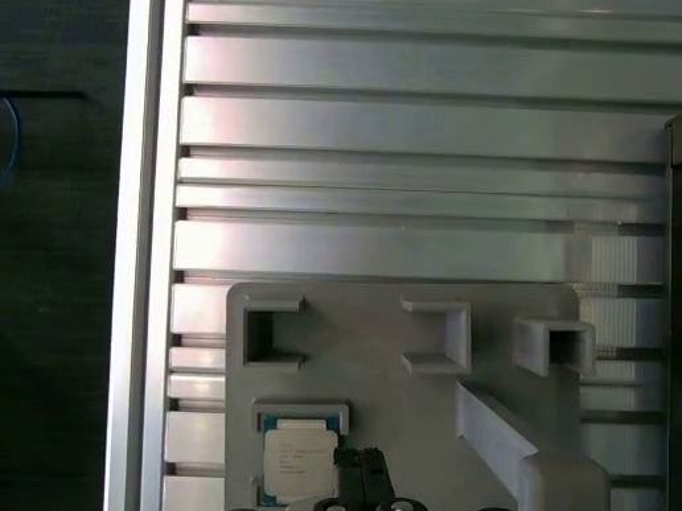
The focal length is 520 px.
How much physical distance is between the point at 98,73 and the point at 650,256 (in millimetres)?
1213

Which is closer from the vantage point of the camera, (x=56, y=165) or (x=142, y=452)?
(x=142, y=452)

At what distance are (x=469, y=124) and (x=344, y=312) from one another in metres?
0.143

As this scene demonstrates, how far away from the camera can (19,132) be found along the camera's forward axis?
1.183 meters

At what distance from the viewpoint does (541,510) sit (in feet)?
0.597

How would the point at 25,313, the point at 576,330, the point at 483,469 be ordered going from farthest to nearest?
1. the point at 25,313
2. the point at 483,469
3. the point at 576,330

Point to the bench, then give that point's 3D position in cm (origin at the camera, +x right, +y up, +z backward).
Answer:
(377, 122), at (2.3, 8.5, -33.1)

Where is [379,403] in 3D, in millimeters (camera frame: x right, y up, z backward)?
(24, -90, -320)

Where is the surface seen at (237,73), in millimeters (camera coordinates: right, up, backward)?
(-66, 117, -331)

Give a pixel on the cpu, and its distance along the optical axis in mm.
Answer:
(299, 458), 303 mm

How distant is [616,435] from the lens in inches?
12.93

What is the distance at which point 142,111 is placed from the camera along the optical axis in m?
0.328

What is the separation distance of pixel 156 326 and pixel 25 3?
4.054 feet

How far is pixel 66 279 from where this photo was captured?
1.176 meters

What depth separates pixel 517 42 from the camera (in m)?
0.333

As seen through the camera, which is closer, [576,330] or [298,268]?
[576,330]

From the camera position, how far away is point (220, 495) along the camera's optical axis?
0.323 meters

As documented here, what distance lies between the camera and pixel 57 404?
1.166 meters

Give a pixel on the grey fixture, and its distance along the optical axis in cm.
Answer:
(496, 320), 32.3 cm

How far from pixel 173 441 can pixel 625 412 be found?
11.18 inches
